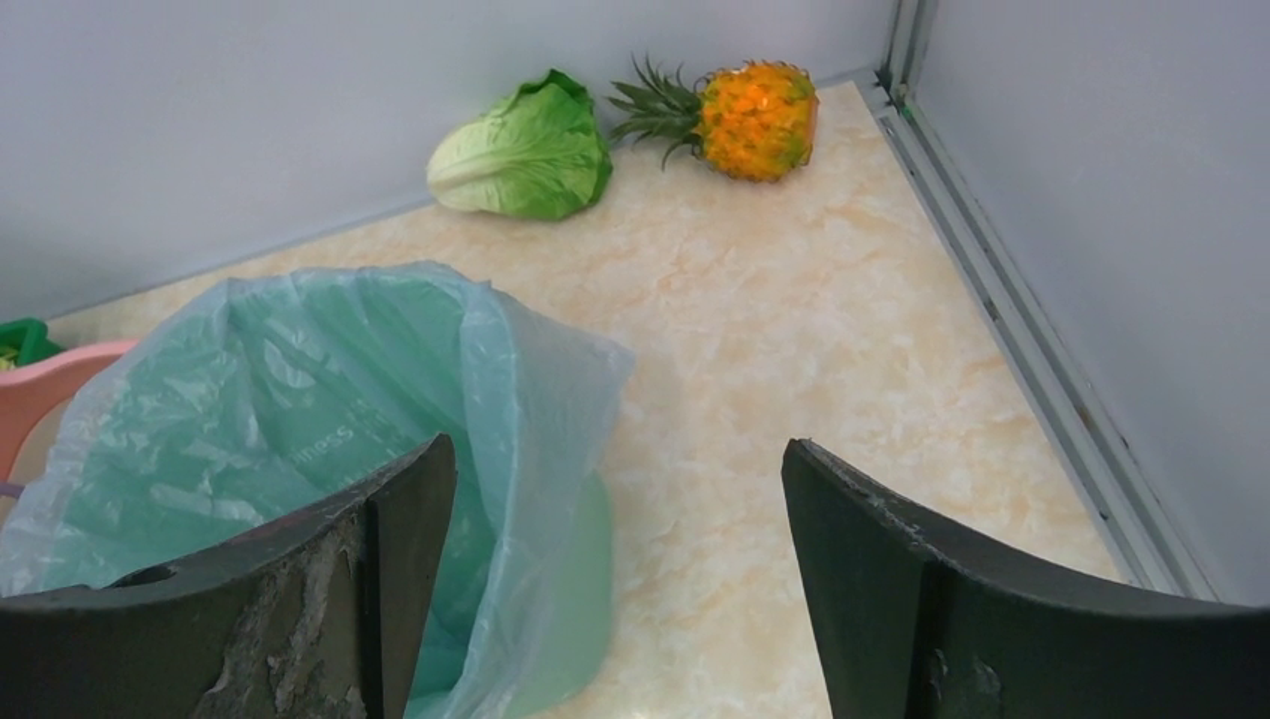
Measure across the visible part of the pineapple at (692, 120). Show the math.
Actual span ≈ 18.3 cm
Edge pixels: (624, 120), (815, 122)
Span in the image = √((815 - 624)² + (122 - 120)²) = 191 px
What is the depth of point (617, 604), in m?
0.477
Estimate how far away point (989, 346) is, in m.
0.513
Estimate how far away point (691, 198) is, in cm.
62.9
